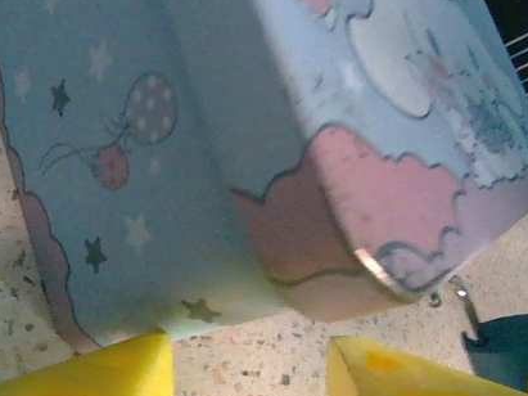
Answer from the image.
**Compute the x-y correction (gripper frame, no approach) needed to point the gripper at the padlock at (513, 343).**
right by 6.7 centimetres, then down by 2.2 centimetres

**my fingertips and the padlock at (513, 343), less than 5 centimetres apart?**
no

